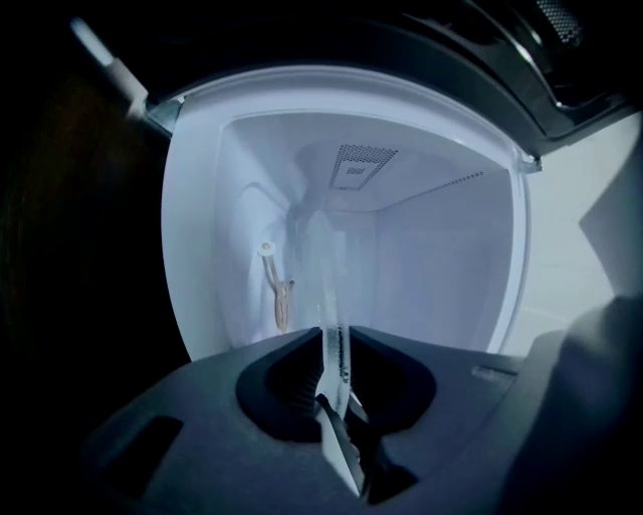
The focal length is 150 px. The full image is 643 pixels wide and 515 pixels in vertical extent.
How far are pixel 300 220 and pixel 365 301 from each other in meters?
0.21

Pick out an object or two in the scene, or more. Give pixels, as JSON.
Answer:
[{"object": "clear glass turntable plate", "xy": [327, 282]}, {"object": "vent grille", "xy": [357, 166]}]

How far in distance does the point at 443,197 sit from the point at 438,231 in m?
0.04

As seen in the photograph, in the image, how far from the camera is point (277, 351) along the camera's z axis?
0.07 meters

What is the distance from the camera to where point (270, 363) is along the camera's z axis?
5.8cm

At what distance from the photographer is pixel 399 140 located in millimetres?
62

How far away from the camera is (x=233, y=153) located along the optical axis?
63mm

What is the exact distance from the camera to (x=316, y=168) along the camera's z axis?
0.492ft

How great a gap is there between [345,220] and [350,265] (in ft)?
0.30

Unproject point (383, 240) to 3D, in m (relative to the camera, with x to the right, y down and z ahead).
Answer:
(0.112, -0.027, 0.281)

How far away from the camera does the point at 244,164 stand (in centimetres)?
7.6

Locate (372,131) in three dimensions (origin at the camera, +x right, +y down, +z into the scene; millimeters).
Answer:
(22, -58, 58)

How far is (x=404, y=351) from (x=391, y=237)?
225mm

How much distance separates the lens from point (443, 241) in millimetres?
144

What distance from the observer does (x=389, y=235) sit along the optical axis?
0.26 meters

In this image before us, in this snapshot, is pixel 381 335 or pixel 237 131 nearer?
pixel 237 131

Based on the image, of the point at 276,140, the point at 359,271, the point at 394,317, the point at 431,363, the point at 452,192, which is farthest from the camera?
the point at 359,271

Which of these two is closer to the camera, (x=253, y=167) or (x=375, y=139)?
(x=375, y=139)
